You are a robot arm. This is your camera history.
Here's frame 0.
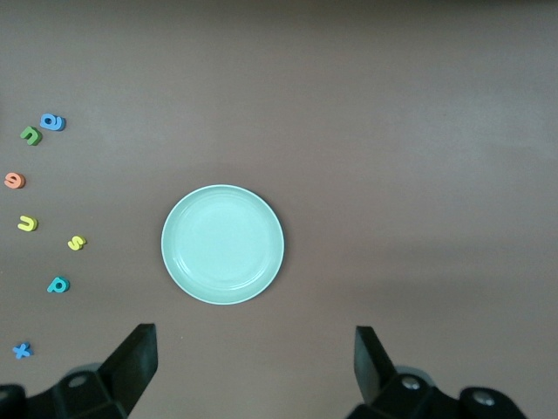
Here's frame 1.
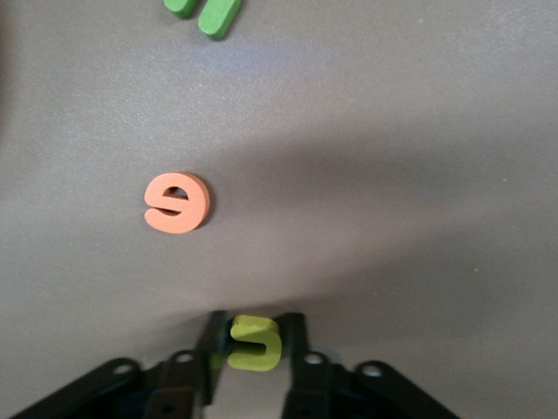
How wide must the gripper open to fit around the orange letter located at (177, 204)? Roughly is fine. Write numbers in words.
Twenty-six millimetres

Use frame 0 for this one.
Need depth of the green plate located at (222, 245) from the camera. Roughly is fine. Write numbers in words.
Five hundred sixty-nine millimetres

